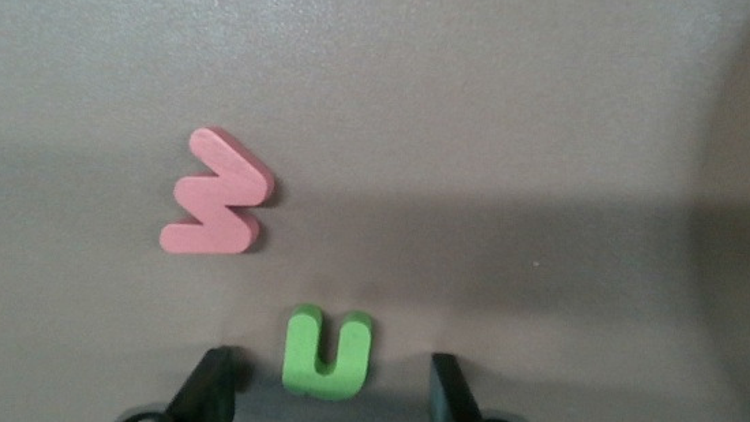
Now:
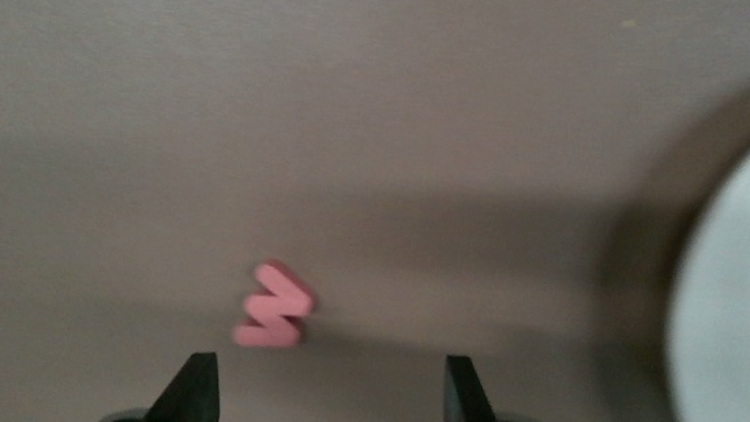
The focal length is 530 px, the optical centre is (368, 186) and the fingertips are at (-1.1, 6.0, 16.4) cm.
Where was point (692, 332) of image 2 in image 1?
out of view
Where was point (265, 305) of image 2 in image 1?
[203, 190]
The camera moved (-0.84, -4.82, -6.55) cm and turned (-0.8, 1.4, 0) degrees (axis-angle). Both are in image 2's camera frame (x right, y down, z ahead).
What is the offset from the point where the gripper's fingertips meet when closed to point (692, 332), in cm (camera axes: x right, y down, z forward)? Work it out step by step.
In image 1: out of view, so can't triangulate
Estimated depth ~ 19.2 cm
Right of the camera ~ 11.9 cm
Down from the camera ~ 5.4 cm
From the fingertips = (right, down, depth) - fingertips = (11.9, 5.4, 19.2) - (-1.1, 6.0, 16.4) = (13.0, -0.6, 2.8) cm
Between the fingers? no
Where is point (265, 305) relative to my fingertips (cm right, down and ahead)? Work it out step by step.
In image 1: (203, 190)
Lens distortion: small
With the camera's turn undone = (203, 190) rotated by (0.8, -1.4, 0) degrees = (189, 183)
Disparity in y = 183 - 305 = -122 px
Pixels from centre = 183 - 186 = -3 px
Depth = (focal length * move down - pixels from centre * move ahead) / disparity = (530 * (-4.82) - (-3) * (-6.55)) / (-122) = (-2554.6 - 19.65) / (-122) = -2574.25 / (-122) = 21.1 cm
Right of the camera = (x - centre x) * depth / focal length = (265 - 368) * 21.1 / 530 = -4.1 cm
Down from the camera = (y - centre y) * depth / focal length = (305 - 186) * 21.1 / 530 = 4.7 cm
From the fingertips = (right, down, depth) - fingertips = (-4.1, 4.7, 21.1) - (-1.1, 6.0, 16.4) = (-3.0, -1.3, 4.7) cm
Between the fingers? no
